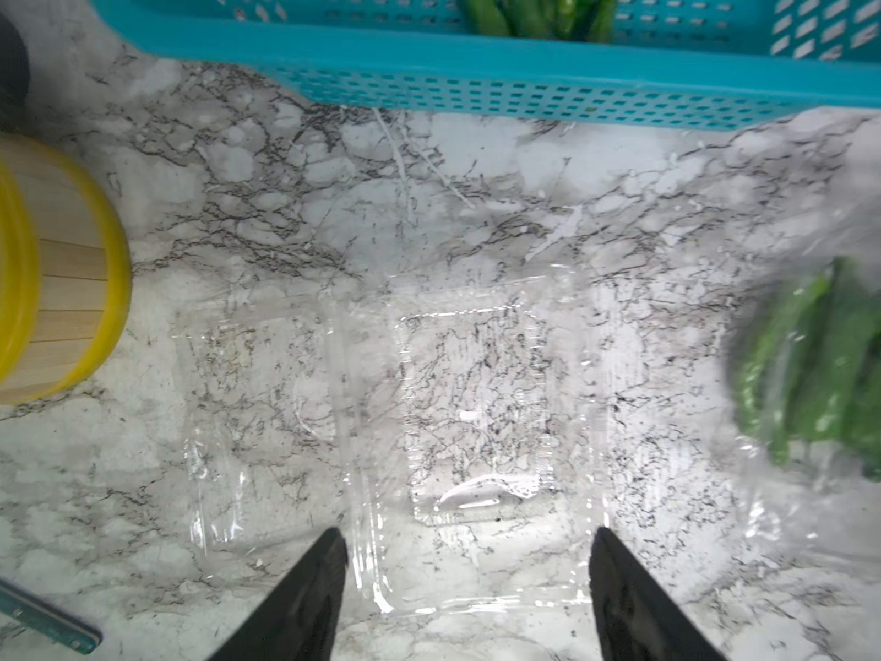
Input: If the camera pans right, does the teal basket near <728, 65> leave the frame later or earlier than whatever is at the centre right now?
Output: later
Input: Assuming x increases rightward, does the container near <64, 267> have a smaller x-coordinate than the image's centre pixel?
Output: yes
